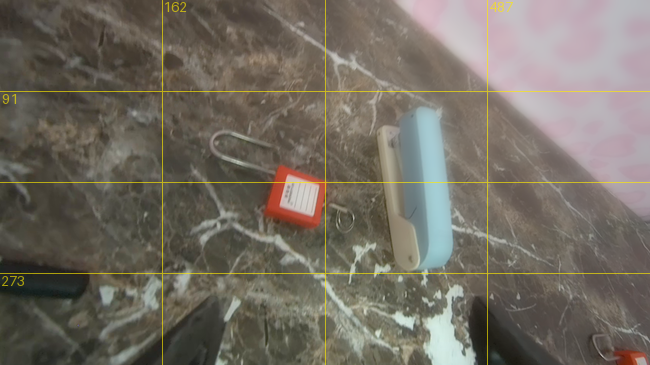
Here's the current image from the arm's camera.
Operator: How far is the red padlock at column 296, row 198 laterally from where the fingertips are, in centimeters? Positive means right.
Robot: -3.7
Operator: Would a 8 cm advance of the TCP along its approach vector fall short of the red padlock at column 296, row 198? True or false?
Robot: True
